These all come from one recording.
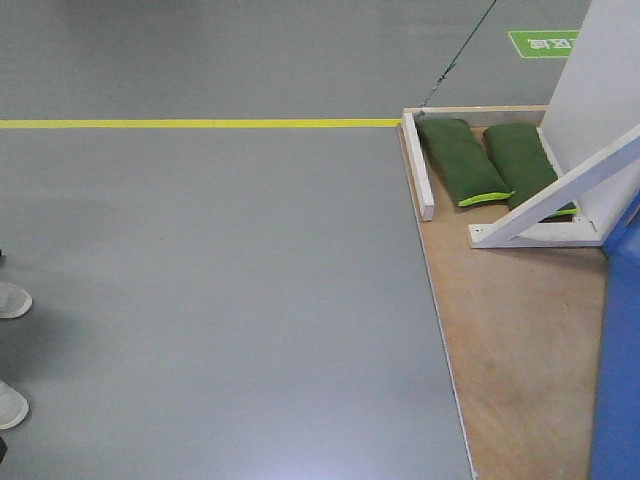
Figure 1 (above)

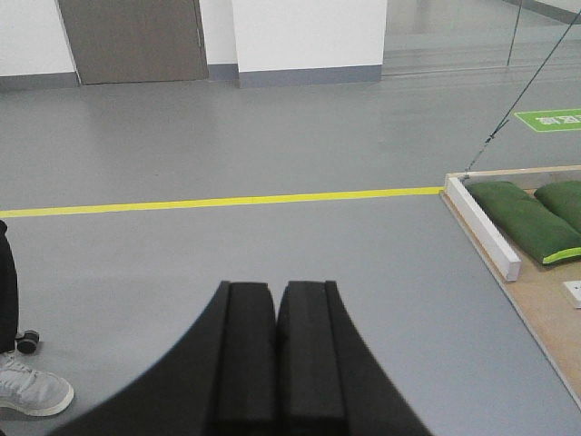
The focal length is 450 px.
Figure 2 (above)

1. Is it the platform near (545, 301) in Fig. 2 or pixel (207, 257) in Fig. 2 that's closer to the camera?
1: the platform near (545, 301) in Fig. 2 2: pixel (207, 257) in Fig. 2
1
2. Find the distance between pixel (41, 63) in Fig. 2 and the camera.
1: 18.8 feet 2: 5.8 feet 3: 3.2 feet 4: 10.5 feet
4
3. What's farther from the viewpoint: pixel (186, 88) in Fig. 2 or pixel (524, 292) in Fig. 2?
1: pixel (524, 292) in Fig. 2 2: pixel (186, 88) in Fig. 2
2
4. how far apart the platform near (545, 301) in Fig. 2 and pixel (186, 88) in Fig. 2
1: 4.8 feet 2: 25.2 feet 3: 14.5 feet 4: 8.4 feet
4
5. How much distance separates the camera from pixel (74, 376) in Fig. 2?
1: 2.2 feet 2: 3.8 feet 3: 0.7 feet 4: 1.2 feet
2
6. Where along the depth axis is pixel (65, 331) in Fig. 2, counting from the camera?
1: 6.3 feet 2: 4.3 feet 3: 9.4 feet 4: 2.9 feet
2
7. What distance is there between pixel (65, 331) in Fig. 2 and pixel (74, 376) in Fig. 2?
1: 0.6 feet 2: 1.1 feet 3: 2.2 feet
1
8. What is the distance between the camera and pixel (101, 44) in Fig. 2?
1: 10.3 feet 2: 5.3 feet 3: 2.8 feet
1
